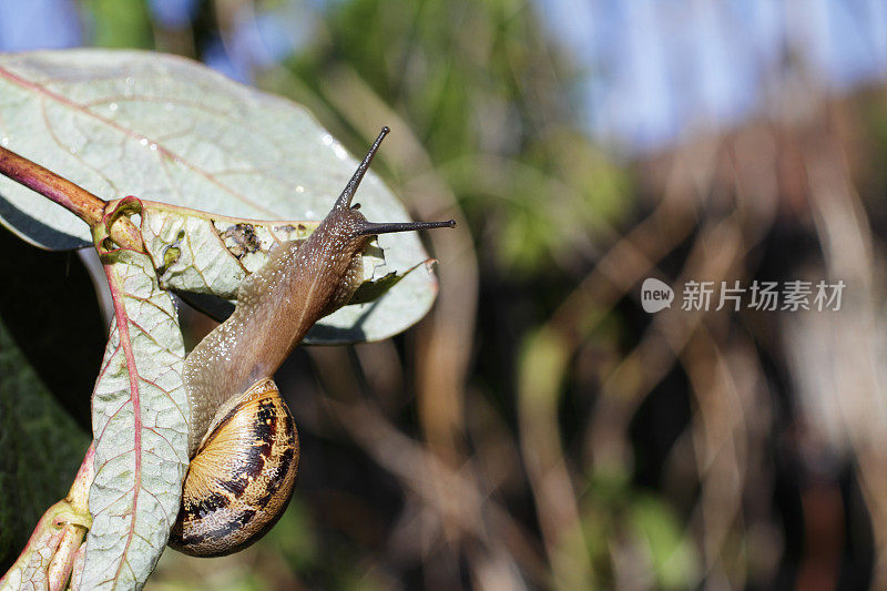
[INFO] farthest of the green leaf at (135, 429) and the snail: the snail
[INFO] the snail shell observed depth: 17.1 centimetres
[INFO] longest side of the snail shell: 2.9 centimetres
